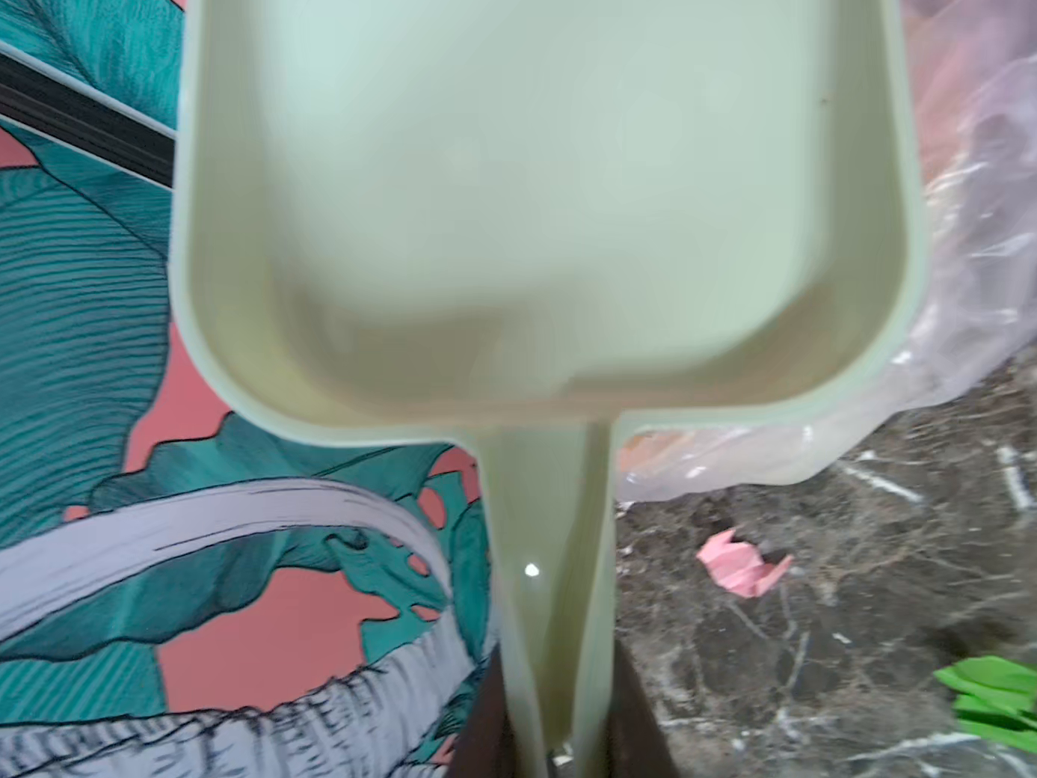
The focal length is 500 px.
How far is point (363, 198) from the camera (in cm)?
10.6
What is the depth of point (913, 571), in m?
0.350
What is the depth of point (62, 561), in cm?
31.9
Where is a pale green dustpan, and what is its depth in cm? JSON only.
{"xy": [552, 205], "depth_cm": 10.5}
